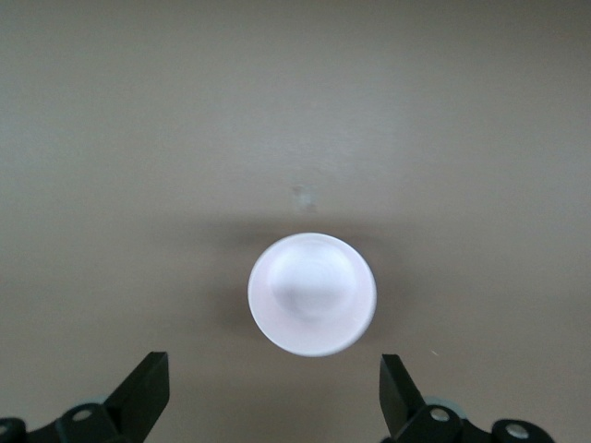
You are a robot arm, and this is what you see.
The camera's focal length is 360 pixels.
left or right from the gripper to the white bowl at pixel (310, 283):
right
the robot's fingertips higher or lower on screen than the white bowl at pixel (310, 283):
lower
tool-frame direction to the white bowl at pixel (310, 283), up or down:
down
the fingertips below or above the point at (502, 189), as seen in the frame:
below
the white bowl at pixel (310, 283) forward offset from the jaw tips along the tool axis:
22.4 cm
